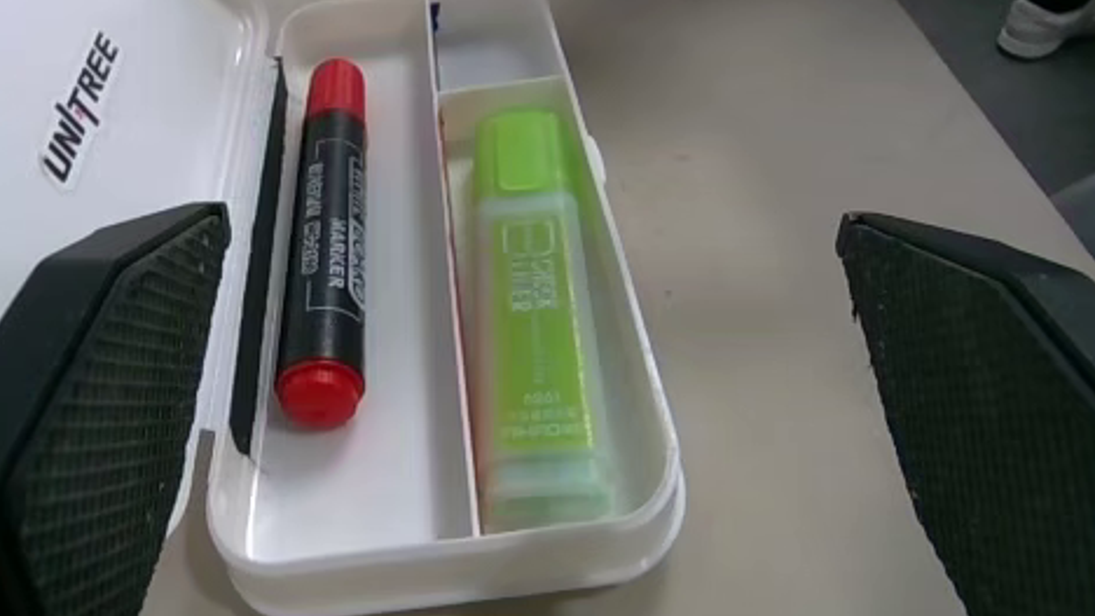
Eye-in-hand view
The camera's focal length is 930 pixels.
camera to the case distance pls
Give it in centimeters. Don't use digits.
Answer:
Twenty-one centimetres.
